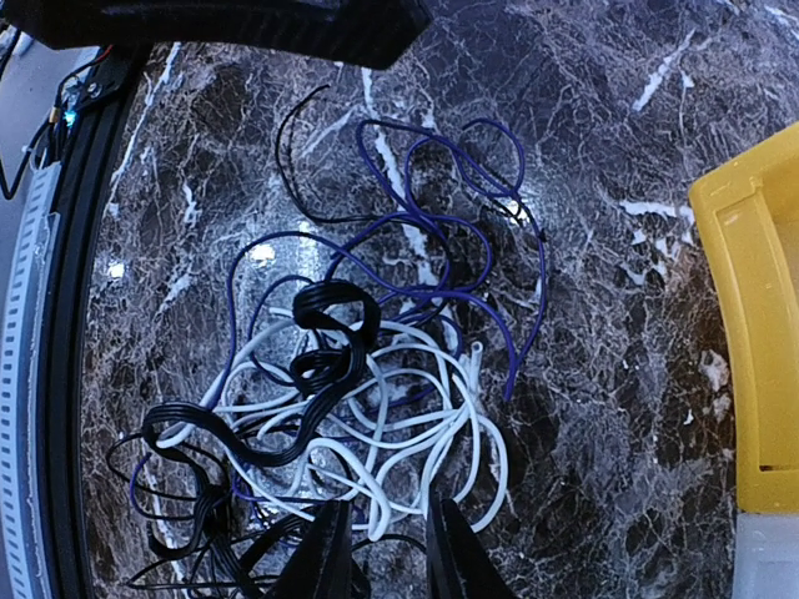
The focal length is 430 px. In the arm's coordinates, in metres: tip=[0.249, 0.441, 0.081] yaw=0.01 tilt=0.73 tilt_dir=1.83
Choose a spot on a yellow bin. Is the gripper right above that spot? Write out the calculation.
Yellow bin: at (744, 202)
Going straight down, the gripper lands at: (426, 478)
Offset right in the picture ≈ 0.119 m
Offset up in the picture ≈ 0.085 m
Picture right, in the arm's axes = (cos(yaw), sin(yaw)) = (cos(0.01), sin(0.01)) = (1.000, 0.010)
Picture up, in the arm's axes = (-sin(yaw), cos(yaw)) = (-0.010, 1.000)
Move = offset right × picture right + offset up × picture up = 0.119 × (1.000, 0.010) + 0.085 × (-0.010, 1.000) = (0.118, 0.086) m
Goal = tip + move = (0.249, 0.441) + (0.118, 0.086) = (0.367, 0.527) m
Distance to move = √(0.118² + 0.086²) = 0.146 m
Lined up (within 0.02 m)? 0.146 ≥ 0.02, so no
